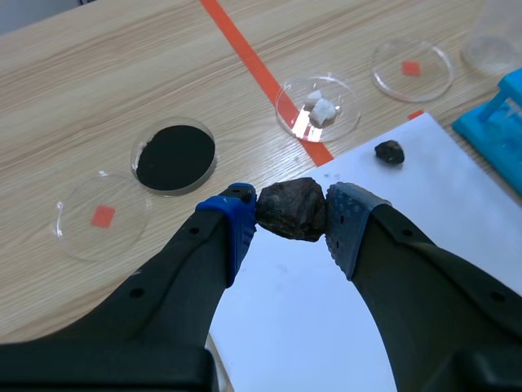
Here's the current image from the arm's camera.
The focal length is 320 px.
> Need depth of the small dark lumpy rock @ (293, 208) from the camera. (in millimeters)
About 134 millimeters
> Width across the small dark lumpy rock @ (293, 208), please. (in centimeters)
About 3 centimeters
